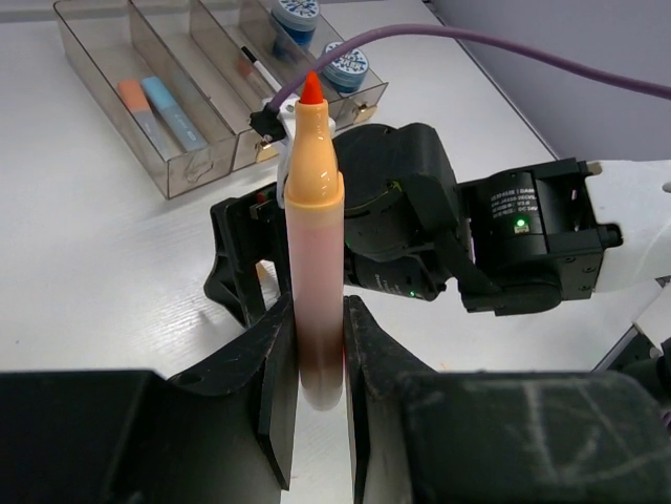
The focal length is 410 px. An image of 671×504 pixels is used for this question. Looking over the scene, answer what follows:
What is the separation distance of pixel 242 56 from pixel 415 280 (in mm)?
400

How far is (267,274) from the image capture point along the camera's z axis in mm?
400

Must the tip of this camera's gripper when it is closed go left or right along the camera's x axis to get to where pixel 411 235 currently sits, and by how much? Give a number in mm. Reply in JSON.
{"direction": "right", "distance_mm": 45}

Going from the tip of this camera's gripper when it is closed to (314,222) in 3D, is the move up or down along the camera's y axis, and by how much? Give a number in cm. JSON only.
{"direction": "up", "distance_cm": 2.5}

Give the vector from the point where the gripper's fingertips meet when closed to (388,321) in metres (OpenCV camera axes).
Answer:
(0.061, 0.054, 0.302)

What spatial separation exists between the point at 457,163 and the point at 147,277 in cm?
45.7

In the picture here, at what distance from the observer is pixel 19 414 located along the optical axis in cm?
3.2

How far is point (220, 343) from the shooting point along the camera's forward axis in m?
0.379

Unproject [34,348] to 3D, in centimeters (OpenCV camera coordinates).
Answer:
(-24.4, 7.2, 32.6)

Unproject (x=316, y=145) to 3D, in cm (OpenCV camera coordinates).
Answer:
(-0.5, -2.5, 9.2)

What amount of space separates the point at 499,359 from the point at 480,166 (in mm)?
304

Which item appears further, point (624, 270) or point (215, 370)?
point (624, 270)

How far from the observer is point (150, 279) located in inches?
15.06

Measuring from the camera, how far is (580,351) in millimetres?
533

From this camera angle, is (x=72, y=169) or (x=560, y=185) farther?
(x=72, y=169)

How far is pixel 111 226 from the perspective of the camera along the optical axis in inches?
15.43

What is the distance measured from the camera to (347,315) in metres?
0.119

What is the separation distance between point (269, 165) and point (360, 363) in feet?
1.434

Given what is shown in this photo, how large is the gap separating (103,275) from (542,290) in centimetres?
35.6

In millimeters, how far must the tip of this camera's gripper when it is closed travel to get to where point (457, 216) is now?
102

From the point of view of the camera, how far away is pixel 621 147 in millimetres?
682

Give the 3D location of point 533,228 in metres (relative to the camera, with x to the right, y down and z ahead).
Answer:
(0.105, -0.016, 0.220)

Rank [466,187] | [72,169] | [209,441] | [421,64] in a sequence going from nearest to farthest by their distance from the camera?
[209,441], [466,187], [72,169], [421,64]

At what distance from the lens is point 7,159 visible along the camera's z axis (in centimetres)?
38.6

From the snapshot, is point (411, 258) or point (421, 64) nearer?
point (411, 258)

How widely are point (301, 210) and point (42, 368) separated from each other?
1.098 feet

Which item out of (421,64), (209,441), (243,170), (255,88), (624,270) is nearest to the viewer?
(209,441)
